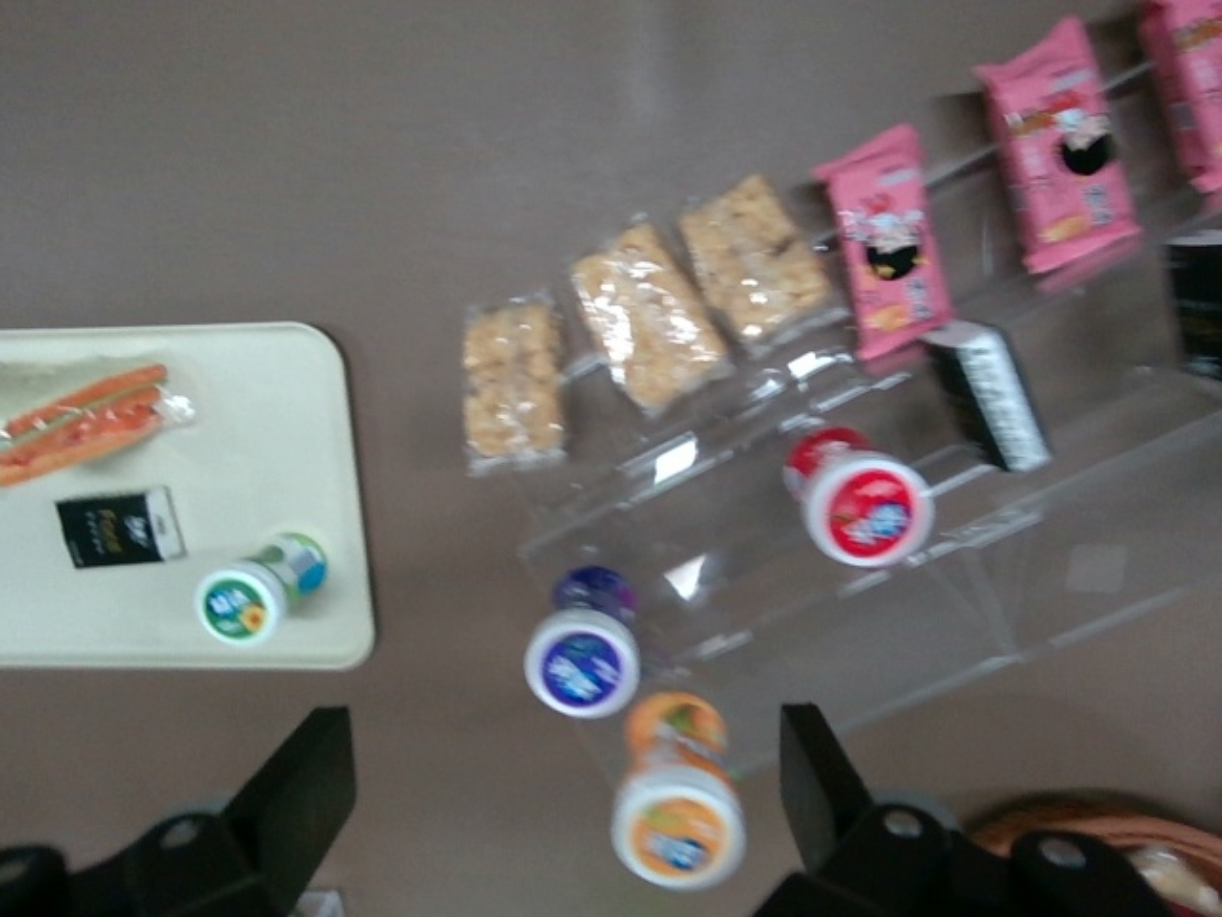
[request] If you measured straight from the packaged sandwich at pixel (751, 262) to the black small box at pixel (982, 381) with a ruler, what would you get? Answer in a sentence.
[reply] The actual distance between the packaged sandwich at pixel (751, 262) and the black small box at pixel (982, 381) is close to 15.6 centimetres.
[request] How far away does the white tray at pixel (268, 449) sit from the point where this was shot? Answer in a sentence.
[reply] The distance from the camera to the white tray at pixel (268, 449) comes out to 54.2 centimetres.
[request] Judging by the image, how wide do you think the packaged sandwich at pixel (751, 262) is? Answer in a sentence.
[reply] The span of the packaged sandwich at pixel (751, 262) from edge to edge is 6.8 centimetres.
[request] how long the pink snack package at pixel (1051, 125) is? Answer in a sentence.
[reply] Measured along its longest side, the pink snack package at pixel (1051, 125) is about 11.7 centimetres.
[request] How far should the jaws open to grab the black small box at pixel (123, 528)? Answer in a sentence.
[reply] The black small box at pixel (123, 528) has a width of 5.3 centimetres.
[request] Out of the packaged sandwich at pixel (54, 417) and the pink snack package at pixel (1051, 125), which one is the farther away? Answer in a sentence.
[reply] Of the two, the packaged sandwich at pixel (54, 417) and the pink snack package at pixel (1051, 125), the farther is the packaged sandwich.
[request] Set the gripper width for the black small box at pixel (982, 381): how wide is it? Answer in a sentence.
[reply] Edge to edge, the black small box at pixel (982, 381) spans 3.7 centimetres.
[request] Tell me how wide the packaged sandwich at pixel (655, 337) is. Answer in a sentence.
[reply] The packaged sandwich at pixel (655, 337) has a width of 7.0 centimetres.
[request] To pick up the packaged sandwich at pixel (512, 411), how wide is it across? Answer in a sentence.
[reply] The real width of the packaged sandwich at pixel (512, 411) is roughly 6.0 centimetres.
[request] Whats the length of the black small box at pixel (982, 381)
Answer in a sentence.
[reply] The span of the black small box at pixel (982, 381) along its longest direction is 8.2 centimetres.
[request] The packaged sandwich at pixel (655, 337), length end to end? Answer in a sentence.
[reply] In real life, the packaged sandwich at pixel (655, 337) is about 10.7 centimetres long.
